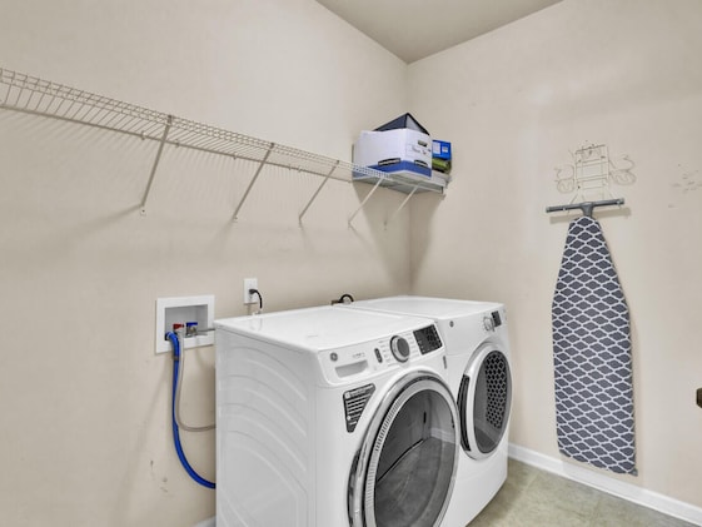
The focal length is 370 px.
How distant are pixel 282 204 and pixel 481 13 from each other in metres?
1.66

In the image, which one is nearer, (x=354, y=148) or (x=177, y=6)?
(x=177, y=6)

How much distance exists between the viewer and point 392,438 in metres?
1.24

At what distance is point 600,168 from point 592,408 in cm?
127

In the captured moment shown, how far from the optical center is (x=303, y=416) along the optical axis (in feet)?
3.61

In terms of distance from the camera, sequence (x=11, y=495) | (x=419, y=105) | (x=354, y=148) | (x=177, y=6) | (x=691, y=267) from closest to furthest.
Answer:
(x=11, y=495)
(x=177, y=6)
(x=691, y=267)
(x=354, y=148)
(x=419, y=105)

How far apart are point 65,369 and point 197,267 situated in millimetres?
580

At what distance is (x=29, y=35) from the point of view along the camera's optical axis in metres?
1.16

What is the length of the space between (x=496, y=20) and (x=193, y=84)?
187 cm

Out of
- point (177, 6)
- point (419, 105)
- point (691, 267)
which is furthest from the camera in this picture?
point (419, 105)

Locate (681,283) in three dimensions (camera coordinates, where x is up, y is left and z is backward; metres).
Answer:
(-0.09, -1.55, -1.80)

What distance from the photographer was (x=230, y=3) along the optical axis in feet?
5.53

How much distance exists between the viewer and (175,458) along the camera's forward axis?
4.92ft

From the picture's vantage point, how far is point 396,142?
2.08 metres

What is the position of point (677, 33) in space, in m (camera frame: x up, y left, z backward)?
(1.09, -1.54, -1.81)

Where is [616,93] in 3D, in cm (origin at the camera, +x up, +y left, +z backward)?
(88, -137, -197)

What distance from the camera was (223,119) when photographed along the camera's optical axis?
1658 mm

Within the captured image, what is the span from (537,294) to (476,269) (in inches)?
15.5

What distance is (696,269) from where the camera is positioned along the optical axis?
5.77 ft

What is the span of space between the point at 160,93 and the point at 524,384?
8.01ft

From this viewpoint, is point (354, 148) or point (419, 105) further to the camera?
point (419, 105)

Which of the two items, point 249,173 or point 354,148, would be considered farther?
point 354,148

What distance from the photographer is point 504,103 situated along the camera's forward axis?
92.1 inches
